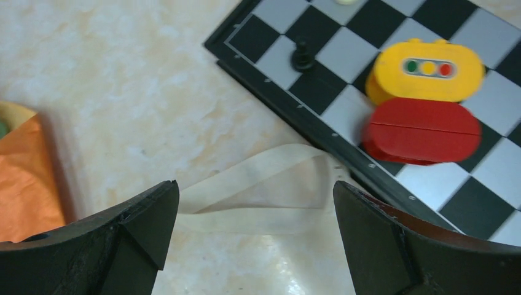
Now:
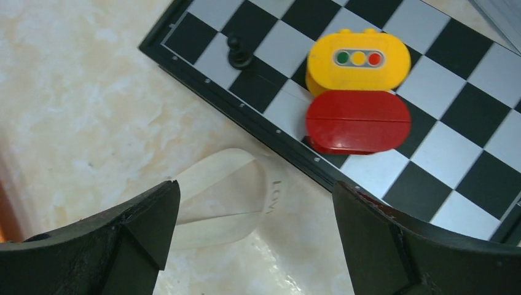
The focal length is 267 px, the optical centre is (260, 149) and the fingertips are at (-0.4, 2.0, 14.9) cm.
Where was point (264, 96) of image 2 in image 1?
[323, 99]
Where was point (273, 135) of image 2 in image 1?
[329, 138]
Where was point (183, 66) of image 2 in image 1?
[244, 64]
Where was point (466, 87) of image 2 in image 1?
out of view
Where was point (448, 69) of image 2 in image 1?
[518, 85]
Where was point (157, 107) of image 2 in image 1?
[211, 102]
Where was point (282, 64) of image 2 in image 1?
[343, 70]
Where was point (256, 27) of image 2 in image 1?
[319, 32]
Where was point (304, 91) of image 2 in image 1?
[364, 97]
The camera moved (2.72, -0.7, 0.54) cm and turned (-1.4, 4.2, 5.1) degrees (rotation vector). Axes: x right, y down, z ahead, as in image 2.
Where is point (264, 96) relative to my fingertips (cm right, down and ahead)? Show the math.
In image 1: (323, 99)
Lens distortion: small
Corrected for the turn = (323, 99) rotated by (1.4, -4.2, -5.1) degrees = (298, 88)
Disparity in x = 298 - 264 = 34 px
Pixels from centre = 298 - 260 = 38 px
Depth = (focal length × move right - pixels from centre × move ahead) / disparity = (267 × 2.72 - 38 × 0.54) / 34 = (726.24 - 20.52) / 34 = 705.72 / 34 = 20.8 cm
Right of the camera = (x - centre x) × depth / focal length = (264 - 260) × 20.8 / 267 = 0.3 cm
Down from the camera = (y - centre y) × depth / focal length = (96 - 149) × 20.8 / 267 = -4.1 cm
Offset = (right, down, depth) - fingertips = (0.3, -4.1, 20.8) - (-0.4, 2.0, 14.9) = (0.7, -6.1, 5.9) cm
Would closing now pinch that exact spot? no
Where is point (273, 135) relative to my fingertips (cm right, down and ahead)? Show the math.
In image 1: (329, 138)
Lens distortion: small
Corrected for the turn = (329, 138) rotated by (1.4, -4.2, -5.1) degrees = (307, 127)
Disparity in x = 307 - 273 = 34 px
Pixels from centre = 307 - 260 = 47 px
Depth = (focal length × move right - pixels from centre × move ahead) / disparity = (267 × 2.72 - 47 × 0.54) / 34 = (726.24 - 25.38) / 34 = 700.86 / 34 = 20.6 cm
Right of the camera = (x - centre x) × depth / focal length = (273 - 260) × 20.6 / 267 = 1.0 cm
Down from the camera = (y - centre y) × depth / focal length = (135 - 149) × 20.6 / 267 = -1.1 cm
Offset = (right, down, depth) - fingertips = (1.0, -1.1, 20.6) - (-0.4, 2.0, 14.9) = (1.4, -3.1, 5.7) cm
Would closing now pinch that exact spot? no
